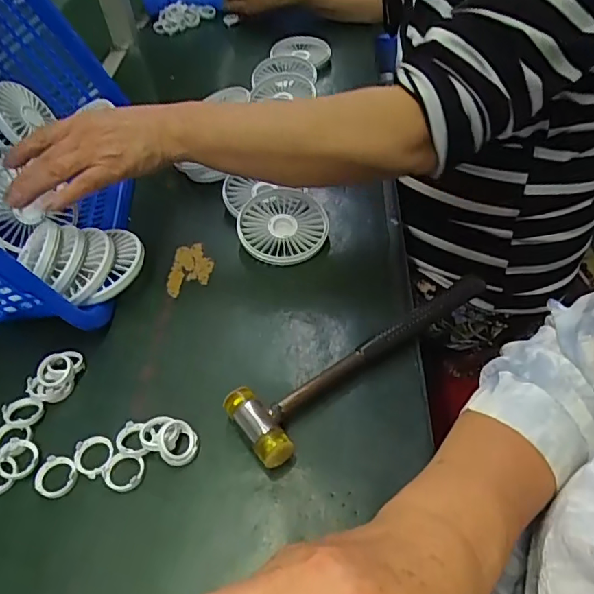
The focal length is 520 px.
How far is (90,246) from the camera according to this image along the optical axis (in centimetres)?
45.3

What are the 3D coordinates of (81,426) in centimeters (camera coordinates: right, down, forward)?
(-16.0, 9.7, 38.8)

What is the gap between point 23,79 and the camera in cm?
56.9

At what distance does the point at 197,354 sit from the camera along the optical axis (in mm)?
432

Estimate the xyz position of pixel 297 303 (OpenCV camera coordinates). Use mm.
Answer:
(0, 6, 475)

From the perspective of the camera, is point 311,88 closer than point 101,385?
No

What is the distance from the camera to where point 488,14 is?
1.263 ft

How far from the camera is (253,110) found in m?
0.406

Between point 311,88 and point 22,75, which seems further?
point 311,88

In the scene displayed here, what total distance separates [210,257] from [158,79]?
46.4cm

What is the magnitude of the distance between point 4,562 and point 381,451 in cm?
25.8

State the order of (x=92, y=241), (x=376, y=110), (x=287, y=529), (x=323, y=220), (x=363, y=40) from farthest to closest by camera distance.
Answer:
(x=363, y=40) > (x=323, y=220) > (x=92, y=241) > (x=376, y=110) > (x=287, y=529)

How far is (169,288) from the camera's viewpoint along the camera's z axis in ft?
1.577

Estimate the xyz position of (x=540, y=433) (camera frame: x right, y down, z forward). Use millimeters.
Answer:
(139, 78, 297)

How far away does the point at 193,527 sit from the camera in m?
0.344

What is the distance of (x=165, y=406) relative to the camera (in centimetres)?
39.5

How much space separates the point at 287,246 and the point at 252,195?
0.072 m

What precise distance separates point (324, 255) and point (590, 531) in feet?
1.079

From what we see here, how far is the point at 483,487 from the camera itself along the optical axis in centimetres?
26.7

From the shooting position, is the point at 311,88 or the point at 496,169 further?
the point at 311,88

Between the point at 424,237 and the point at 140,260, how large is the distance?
0.371m

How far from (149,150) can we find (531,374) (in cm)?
33.8

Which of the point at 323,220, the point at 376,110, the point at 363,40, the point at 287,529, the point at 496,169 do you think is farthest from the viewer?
the point at 363,40
